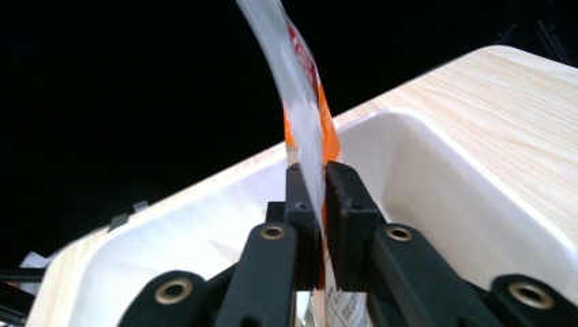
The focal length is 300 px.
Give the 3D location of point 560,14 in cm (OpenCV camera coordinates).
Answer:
(81.0, -44.3, 88.0)

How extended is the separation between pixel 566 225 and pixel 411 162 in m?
0.110

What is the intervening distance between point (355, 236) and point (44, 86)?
952mm

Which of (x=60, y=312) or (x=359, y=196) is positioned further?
(x=60, y=312)

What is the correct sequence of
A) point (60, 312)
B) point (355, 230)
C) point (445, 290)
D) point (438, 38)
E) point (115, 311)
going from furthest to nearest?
point (438, 38), point (60, 312), point (115, 311), point (355, 230), point (445, 290)

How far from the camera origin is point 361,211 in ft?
0.236

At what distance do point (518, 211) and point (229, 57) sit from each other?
789 millimetres

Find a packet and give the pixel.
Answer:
(307, 116)

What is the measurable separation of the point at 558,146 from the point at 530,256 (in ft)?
0.553

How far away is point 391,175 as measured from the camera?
0.755 ft

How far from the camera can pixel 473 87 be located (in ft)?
1.042

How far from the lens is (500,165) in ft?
0.802

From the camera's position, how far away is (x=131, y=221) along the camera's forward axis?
199 mm

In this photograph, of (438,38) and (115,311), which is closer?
(115,311)

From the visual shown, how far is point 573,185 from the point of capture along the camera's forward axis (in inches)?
8.46

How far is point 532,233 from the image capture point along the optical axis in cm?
12.3

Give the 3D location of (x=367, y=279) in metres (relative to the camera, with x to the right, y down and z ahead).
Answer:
(0.020, 0.030, 0.077)

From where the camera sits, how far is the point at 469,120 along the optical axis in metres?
0.288
